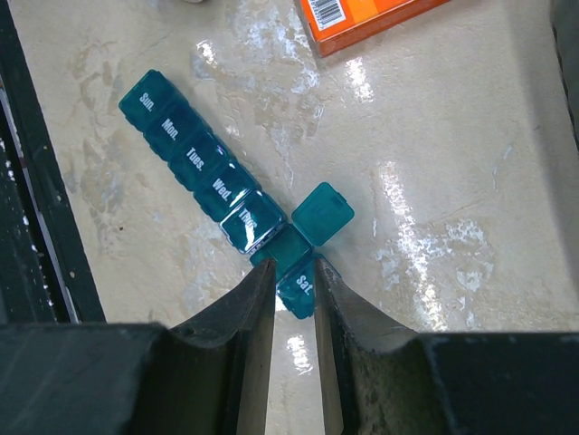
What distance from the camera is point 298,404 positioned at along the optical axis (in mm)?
261

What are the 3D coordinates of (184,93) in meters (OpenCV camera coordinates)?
(-0.085, -0.098, 0.269)

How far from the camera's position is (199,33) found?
0.265 meters

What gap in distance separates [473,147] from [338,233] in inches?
4.19

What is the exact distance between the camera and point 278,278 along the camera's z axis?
0.239 metres

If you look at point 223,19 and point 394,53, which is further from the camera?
point 223,19

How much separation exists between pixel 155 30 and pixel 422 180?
23.0cm

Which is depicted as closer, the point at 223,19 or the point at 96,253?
the point at 223,19

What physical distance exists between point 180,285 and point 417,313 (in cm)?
17.6

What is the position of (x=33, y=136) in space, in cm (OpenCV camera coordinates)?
(-22.0, -7.2, 29.4)

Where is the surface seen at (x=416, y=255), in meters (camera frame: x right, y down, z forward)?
(0.082, 0.022, 0.243)

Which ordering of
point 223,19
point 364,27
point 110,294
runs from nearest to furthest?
point 364,27 < point 223,19 < point 110,294

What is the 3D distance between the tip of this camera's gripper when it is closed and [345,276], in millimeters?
110

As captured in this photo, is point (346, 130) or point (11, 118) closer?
point (346, 130)

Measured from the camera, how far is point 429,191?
24.1 centimetres

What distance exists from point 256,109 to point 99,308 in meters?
0.205

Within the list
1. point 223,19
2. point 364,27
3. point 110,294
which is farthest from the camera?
point 110,294

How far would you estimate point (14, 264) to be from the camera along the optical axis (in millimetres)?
294

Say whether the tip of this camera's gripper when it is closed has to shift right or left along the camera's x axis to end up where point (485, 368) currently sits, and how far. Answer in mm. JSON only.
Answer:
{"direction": "right", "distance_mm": 19}

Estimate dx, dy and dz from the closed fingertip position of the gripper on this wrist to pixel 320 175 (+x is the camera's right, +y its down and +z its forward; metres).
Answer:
(0.018, -0.052, 0.104)

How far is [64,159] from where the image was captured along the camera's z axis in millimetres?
288

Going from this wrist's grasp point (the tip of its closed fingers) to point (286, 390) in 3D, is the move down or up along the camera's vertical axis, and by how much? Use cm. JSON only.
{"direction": "down", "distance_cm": 10.5}

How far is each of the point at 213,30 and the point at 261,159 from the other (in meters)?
0.104

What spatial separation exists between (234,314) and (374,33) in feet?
0.744

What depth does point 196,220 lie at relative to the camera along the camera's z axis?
27.0 centimetres

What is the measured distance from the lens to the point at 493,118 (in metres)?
0.232

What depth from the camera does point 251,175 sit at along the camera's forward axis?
26.1cm
